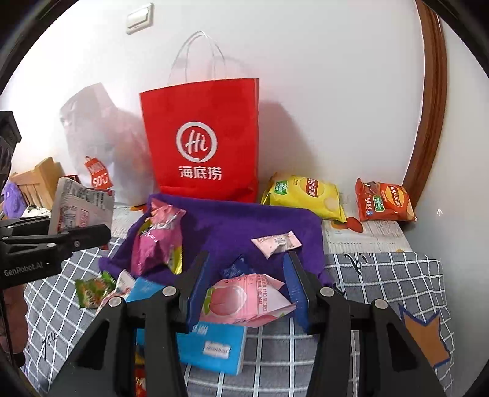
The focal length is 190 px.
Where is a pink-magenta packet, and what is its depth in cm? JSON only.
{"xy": [156, 238], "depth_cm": 25.6}
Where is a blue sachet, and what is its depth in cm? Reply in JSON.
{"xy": [237, 269], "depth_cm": 27.1}
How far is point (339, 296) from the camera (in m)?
0.071
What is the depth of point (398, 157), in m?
0.400
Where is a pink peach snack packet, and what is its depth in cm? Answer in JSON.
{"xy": [241, 301], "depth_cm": 9.1}
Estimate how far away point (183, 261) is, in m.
0.297
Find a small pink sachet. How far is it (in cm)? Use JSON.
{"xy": [276, 243], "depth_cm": 30.7}
